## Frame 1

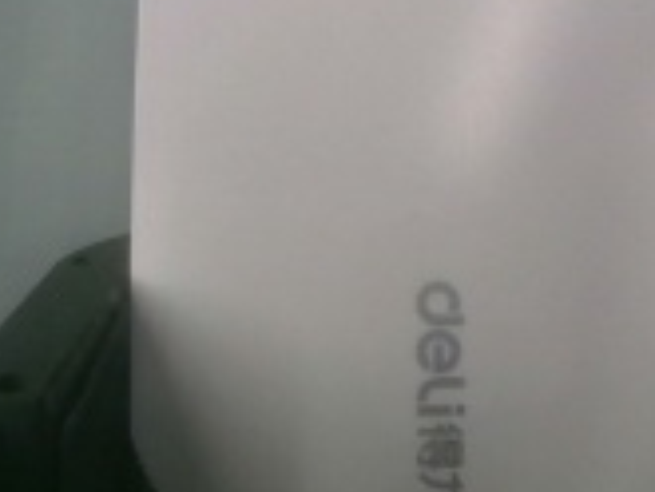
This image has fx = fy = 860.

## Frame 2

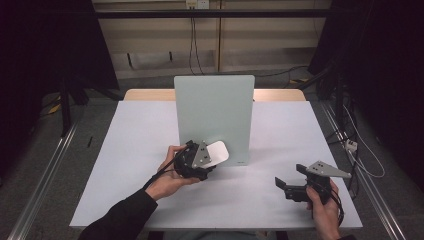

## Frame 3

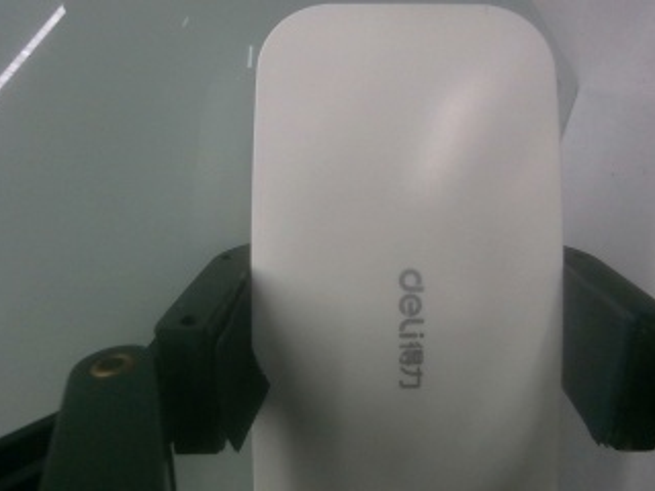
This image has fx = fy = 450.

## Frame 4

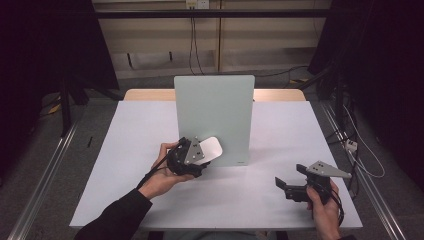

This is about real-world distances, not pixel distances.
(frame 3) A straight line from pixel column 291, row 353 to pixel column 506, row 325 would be 41 mm long.
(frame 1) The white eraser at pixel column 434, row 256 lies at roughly 84 mm from the camera.
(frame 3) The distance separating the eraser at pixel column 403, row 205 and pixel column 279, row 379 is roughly 41 mm.
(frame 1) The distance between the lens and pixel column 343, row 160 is 85 mm.
